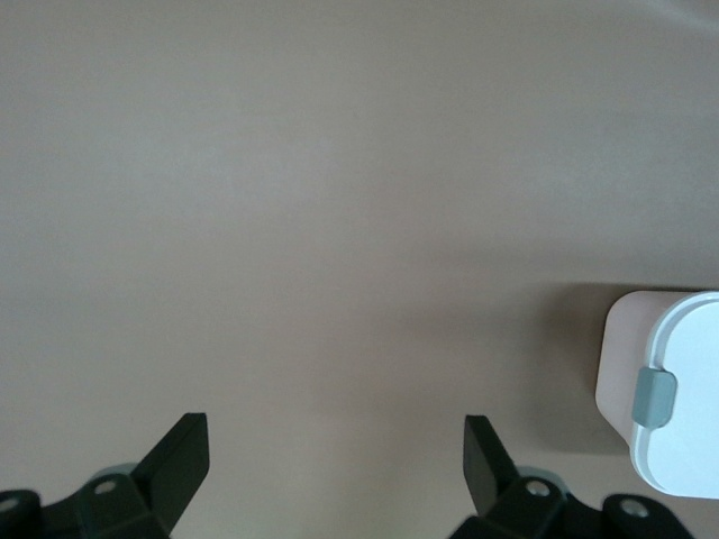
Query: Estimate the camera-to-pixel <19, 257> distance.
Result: about 59.9cm
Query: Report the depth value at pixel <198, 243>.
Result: about 59.6cm
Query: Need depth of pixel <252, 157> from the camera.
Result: about 57.8cm
